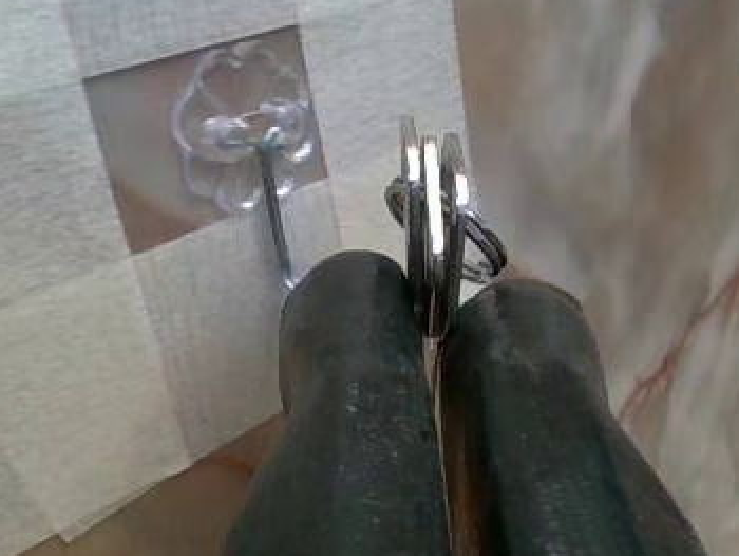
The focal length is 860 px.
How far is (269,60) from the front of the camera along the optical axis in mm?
113

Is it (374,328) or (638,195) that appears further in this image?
(638,195)

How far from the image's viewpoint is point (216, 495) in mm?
124

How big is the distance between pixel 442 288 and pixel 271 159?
0.100 ft

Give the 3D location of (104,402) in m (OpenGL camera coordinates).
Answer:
(-0.034, -0.016, -0.108)

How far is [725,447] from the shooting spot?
0.254 m

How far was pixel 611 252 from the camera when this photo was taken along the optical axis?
0.185m

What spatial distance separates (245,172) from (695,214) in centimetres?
13.2

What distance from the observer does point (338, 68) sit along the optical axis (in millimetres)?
122

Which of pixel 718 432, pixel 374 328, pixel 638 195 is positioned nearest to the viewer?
pixel 374 328

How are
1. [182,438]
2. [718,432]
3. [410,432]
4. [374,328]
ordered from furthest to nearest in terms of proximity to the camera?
[718,432] → [182,438] → [374,328] → [410,432]

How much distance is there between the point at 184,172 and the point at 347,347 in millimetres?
36

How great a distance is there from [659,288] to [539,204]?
0.056 meters

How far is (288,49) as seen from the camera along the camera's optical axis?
11.5 centimetres

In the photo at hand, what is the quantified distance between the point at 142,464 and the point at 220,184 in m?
0.038

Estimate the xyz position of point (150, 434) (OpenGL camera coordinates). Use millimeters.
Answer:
(-29, -21, -114)

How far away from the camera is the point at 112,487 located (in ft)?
0.367

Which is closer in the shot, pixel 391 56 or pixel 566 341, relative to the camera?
pixel 566 341

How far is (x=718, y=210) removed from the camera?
215mm

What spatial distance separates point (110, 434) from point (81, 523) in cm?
1.2

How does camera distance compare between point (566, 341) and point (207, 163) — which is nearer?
point (566, 341)

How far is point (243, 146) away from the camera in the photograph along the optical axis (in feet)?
0.373

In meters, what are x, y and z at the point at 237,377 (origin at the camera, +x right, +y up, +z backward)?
(-0.019, -0.014, -0.121)
